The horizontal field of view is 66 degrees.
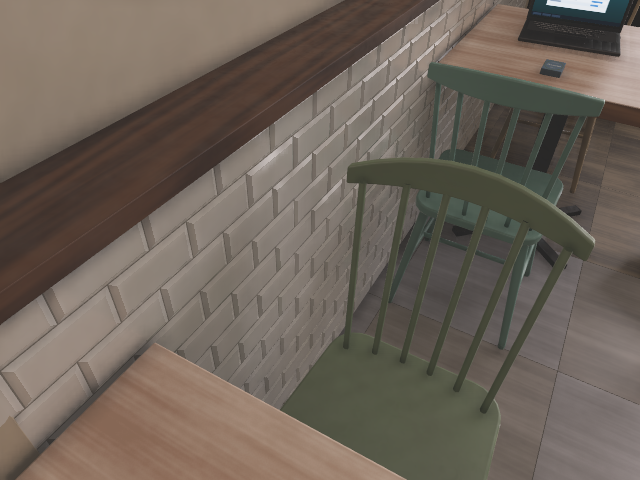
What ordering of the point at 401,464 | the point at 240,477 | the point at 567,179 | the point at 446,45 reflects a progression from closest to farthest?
the point at 240,477, the point at 401,464, the point at 446,45, the point at 567,179

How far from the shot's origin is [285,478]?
0.593 metres

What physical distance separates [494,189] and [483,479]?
0.522 m

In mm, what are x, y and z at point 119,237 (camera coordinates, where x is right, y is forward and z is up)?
(-250, 619, 3)

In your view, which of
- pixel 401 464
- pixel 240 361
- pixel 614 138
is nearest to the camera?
pixel 401 464

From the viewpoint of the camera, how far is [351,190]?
1.322m

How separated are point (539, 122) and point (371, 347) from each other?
2.343 m

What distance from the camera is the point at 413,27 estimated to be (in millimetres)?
1305

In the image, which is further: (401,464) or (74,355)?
(401,464)

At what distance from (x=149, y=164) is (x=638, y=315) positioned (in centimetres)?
183.1

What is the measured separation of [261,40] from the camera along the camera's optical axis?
1.008 metres

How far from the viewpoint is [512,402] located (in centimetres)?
152.5

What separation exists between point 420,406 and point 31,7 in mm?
919

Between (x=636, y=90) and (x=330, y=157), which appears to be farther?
(x=636, y=90)

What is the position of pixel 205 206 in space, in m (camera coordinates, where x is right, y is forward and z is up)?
(-0.176, 0.764, 0.052)

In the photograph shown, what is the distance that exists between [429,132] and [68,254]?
1.532m

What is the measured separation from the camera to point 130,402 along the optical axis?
26.15 inches

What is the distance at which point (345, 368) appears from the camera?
1.067m

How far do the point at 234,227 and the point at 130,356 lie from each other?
26.6cm

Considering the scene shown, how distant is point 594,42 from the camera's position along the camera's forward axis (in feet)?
5.610

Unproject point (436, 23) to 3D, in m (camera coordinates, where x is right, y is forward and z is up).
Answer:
(0.345, 1.470, 0.641)

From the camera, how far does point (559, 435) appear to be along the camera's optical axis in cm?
144.7

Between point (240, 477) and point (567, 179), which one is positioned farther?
point (567, 179)
